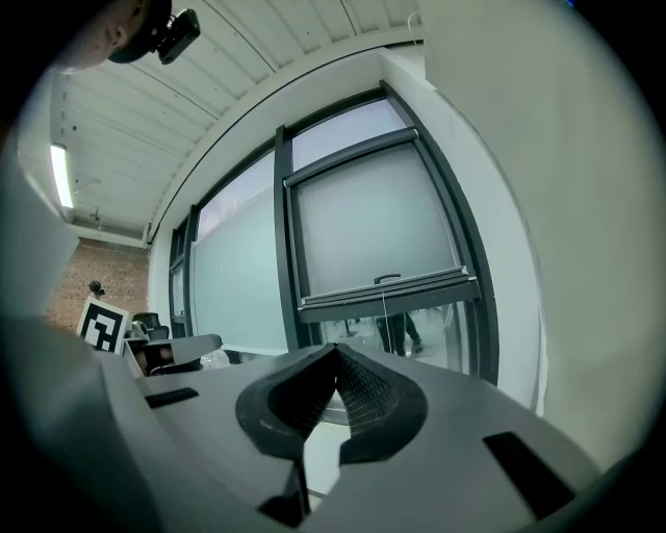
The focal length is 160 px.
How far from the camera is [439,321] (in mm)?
678

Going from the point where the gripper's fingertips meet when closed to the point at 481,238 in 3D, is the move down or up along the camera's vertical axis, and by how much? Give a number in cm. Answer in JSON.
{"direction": "up", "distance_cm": 16.2}

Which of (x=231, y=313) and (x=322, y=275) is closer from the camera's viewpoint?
(x=322, y=275)

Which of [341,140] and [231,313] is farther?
[231,313]

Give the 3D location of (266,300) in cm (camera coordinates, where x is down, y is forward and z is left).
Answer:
(23.1, 99.8, 45.9)

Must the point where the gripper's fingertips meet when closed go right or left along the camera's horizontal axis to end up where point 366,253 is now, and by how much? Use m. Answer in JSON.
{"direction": "right", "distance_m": 0.169}

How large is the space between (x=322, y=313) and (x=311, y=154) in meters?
1.146

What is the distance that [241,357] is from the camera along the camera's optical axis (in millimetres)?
1094

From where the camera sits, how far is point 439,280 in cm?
57.4

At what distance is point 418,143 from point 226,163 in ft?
5.934

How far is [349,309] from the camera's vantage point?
28.12 inches

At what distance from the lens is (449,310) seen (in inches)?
26.28

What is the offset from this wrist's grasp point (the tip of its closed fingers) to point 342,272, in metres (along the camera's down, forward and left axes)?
(-0.021, 0.719, -0.048)

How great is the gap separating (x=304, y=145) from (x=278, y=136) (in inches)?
9.39

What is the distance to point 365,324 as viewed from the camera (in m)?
0.766

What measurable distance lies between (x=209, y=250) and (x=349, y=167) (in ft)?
5.201

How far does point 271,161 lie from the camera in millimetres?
1223

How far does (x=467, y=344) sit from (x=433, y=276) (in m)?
0.453

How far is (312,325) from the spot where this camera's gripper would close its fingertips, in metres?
0.811

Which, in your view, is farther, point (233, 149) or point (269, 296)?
point (233, 149)

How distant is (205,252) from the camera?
1452 mm

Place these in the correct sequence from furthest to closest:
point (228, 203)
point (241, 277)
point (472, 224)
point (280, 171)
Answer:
point (228, 203), point (241, 277), point (280, 171), point (472, 224)

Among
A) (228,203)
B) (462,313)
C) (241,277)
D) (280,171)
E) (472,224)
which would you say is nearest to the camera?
(472,224)

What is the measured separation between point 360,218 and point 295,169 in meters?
0.727

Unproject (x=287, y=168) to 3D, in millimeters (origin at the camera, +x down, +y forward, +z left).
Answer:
(-723, 1025, 349)

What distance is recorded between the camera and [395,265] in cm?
72.9

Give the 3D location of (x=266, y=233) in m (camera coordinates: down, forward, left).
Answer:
(-0.233, 1.067, 0.490)
